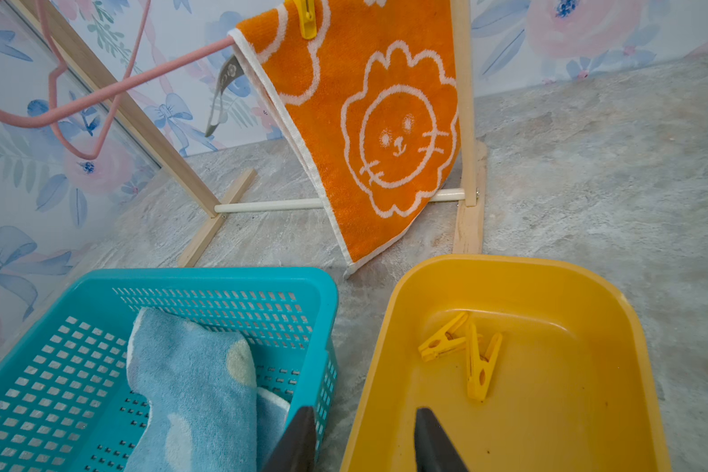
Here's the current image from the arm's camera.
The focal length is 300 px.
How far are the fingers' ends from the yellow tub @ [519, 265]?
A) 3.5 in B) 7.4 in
B
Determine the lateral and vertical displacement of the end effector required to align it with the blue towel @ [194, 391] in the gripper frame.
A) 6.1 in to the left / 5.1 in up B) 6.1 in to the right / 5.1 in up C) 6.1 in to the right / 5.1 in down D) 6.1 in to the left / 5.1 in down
D
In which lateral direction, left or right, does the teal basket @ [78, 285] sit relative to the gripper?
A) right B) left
B
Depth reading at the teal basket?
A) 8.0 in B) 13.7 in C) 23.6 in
B
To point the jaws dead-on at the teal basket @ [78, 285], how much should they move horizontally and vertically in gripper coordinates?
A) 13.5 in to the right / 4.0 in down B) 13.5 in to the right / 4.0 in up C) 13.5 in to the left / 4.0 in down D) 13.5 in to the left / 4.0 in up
C
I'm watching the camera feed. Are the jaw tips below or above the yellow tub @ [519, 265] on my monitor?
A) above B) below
B
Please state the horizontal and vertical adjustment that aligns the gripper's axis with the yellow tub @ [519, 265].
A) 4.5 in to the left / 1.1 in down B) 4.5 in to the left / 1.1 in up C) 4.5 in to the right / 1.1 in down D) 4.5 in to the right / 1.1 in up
C
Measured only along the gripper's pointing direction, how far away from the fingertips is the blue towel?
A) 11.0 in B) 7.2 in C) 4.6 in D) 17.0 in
C
